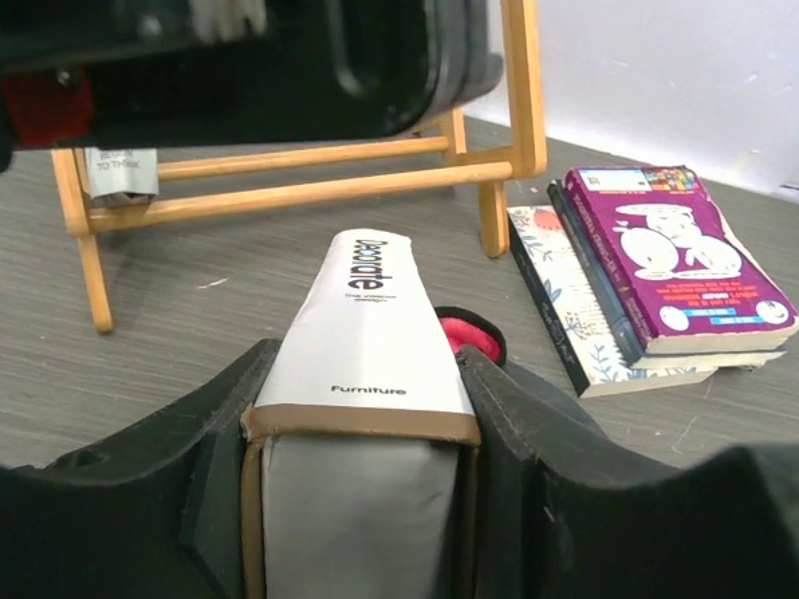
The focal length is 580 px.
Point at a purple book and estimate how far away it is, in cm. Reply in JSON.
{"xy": [704, 303], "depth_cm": 47.0}
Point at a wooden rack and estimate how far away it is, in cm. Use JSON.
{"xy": [511, 162], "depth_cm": 49.3}
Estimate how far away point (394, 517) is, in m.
0.099
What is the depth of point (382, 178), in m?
0.452
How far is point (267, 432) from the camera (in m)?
0.098
